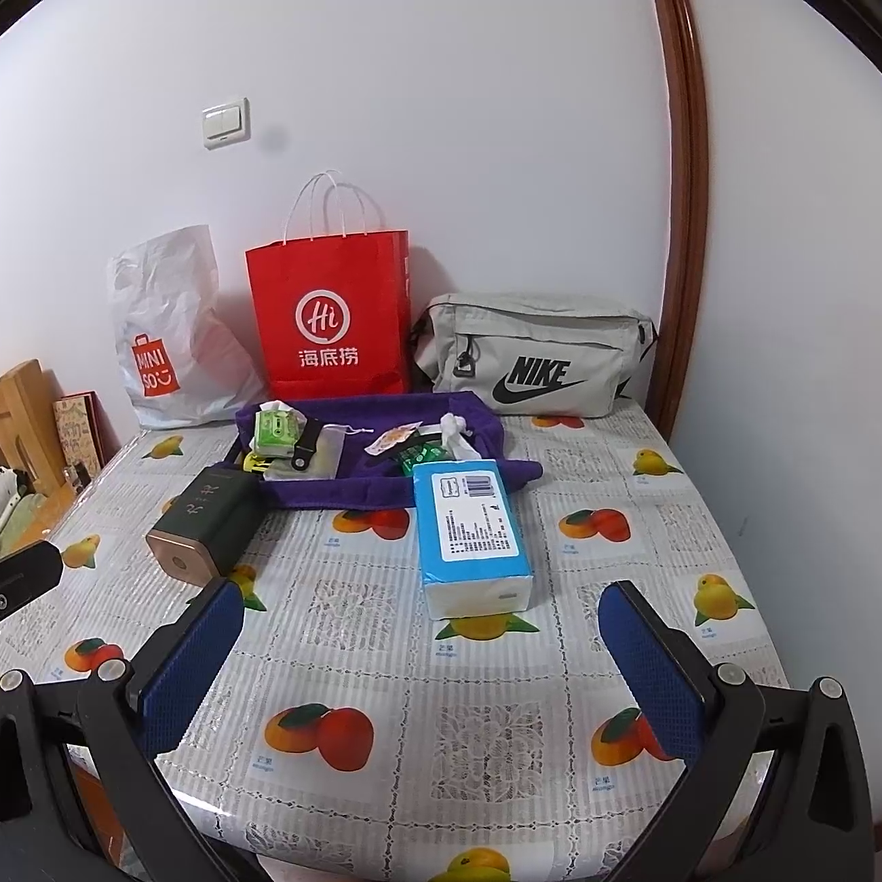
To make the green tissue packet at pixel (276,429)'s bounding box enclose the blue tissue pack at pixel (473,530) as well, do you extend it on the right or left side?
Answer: right
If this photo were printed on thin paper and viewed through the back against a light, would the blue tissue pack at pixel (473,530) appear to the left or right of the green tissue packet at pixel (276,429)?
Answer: left
